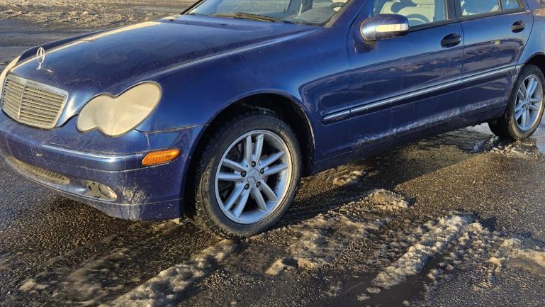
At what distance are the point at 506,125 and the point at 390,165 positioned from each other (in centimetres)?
123

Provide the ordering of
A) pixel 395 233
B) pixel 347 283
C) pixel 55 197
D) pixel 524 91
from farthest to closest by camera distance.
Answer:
pixel 524 91, pixel 55 197, pixel 395 233, pixel 347 283

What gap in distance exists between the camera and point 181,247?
10.8 feet

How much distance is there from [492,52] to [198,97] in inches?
103

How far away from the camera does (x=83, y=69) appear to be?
3325 millimetres

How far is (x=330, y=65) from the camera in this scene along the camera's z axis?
3508 mm

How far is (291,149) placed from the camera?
3.44m

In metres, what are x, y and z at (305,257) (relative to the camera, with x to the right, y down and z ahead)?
(0.18, 0.53, 3.15)

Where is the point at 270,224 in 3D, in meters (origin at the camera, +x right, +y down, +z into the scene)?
(-0.01, 0.40, 3.43)

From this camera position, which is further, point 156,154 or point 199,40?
point 199,40

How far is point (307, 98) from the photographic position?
3.41m

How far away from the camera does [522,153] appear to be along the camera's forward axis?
4886 mm

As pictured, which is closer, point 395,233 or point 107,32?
point 395,233

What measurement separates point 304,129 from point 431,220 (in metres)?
0.94

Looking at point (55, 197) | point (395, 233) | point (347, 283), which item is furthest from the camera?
point (55, 197)

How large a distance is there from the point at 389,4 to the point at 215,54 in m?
1.39

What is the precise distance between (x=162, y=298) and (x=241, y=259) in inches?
19.7

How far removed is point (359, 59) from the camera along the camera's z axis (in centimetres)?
364

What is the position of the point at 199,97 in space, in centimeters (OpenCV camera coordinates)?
(-36, -28, 306)

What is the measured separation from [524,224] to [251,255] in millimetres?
1645

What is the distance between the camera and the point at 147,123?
117 inches

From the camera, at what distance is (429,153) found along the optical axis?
494cm
